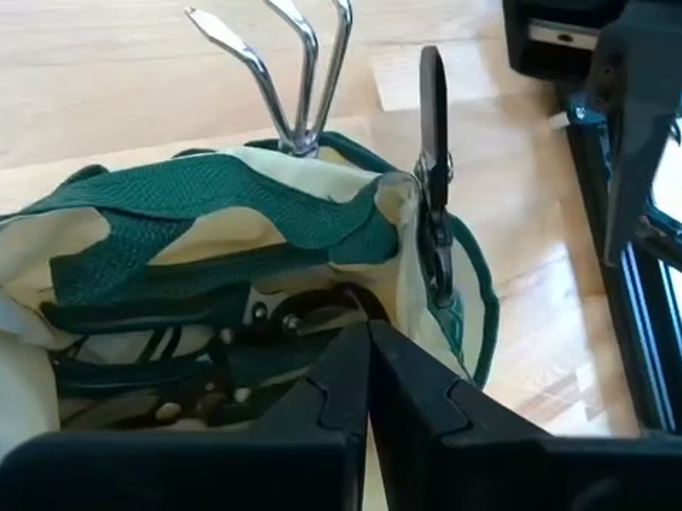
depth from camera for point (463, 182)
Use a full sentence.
Along the camera's viewing axis, point (463, 182) is 35.1 centimetres out.

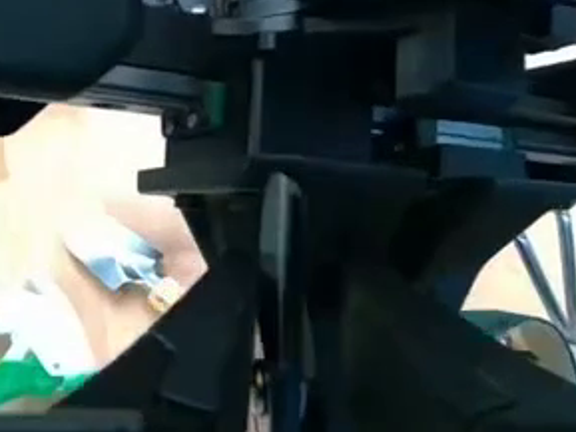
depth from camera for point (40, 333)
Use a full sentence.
Along the camera's viewing axis, point (40, 333) is 29.1 centimetres out.

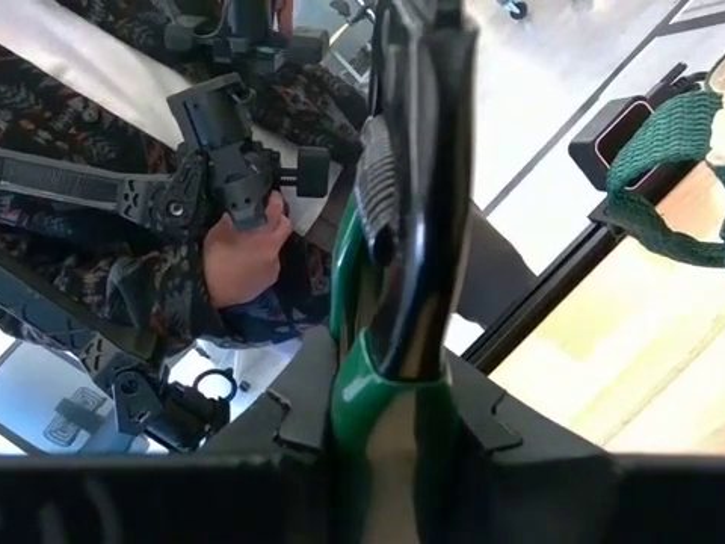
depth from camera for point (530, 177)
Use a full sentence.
Along the camera's viewing axis, point (530, 177) is 215.1 centimetres out.

